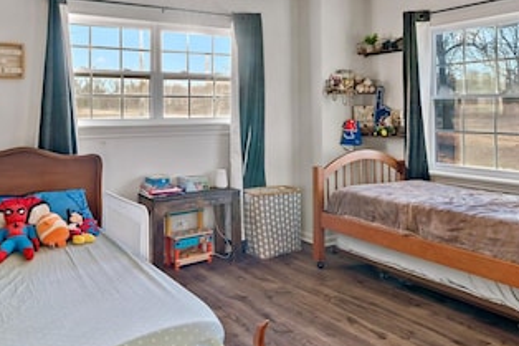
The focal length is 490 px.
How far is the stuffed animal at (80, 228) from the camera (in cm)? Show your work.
Opposite edges: (76, 211), (76, 245)
True size ~ 20.0 cm
Apparent size = 245 - 211 = 34 px
Depth = focal length * true size / apparent size = 490 * 20.0 / 34 = 288.2 cm
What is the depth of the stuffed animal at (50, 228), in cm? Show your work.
Opposite edges: (52, 212), (52, 247)
True size ~ 19.5 cm
Apparent size = 247 - 212 = 35 px
Depth = focal length * true size / apparent size = 490 * 19.5 / 35 = 273.0 cm
